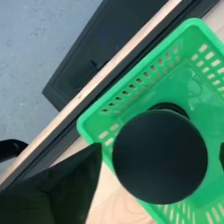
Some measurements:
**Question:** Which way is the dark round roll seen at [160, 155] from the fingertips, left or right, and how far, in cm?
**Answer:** Close to 0.1 centimeters left.

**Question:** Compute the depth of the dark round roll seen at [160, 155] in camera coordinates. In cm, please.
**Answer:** 9.7 centimeters.

